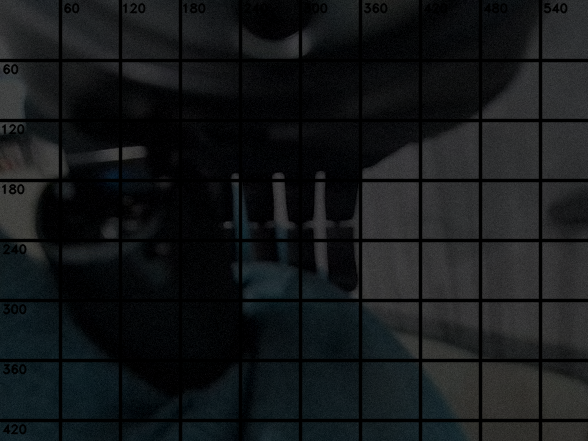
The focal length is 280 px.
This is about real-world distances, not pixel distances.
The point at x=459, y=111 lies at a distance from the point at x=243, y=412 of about eight centimetres.
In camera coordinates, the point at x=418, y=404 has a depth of seven centimetres.
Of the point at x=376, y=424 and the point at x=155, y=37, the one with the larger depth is the point at x=376, y=424.
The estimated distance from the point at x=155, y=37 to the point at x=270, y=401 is eight centimetres.
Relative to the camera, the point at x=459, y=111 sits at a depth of six centimetres.
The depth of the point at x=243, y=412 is six centimetres.
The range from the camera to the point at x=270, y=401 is seven centimetres.
